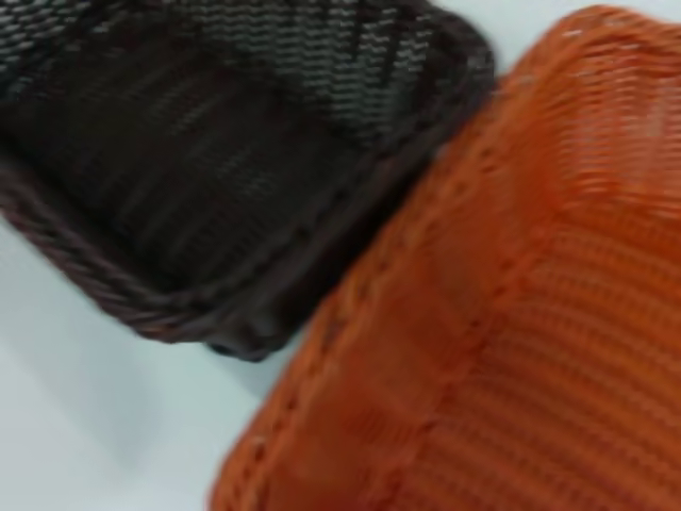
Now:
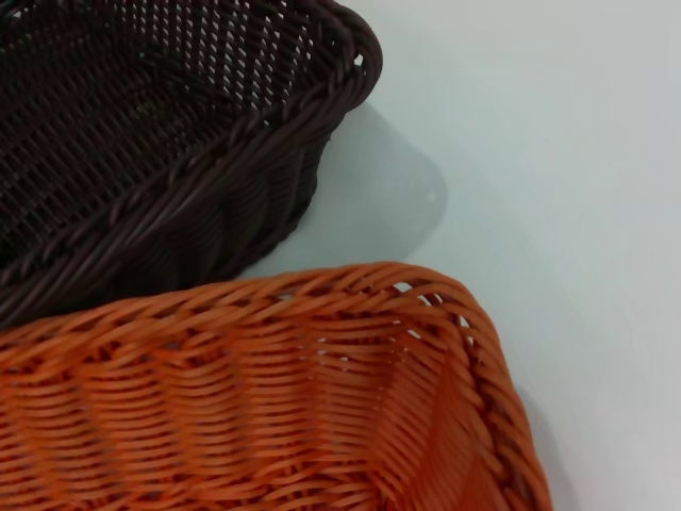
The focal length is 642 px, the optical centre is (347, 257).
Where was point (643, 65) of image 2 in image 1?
out of view
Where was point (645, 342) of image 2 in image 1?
out of view
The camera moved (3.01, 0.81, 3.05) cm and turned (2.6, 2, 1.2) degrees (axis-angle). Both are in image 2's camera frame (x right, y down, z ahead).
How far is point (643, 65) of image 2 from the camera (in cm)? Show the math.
Match in image 1: out of view, so can't triangulate
Estimated depth ≈ 34.6 cm
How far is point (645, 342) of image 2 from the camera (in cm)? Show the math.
Match in image 1: out of view, so can't triangulate
Estimated depth ≈ 26.6 cm
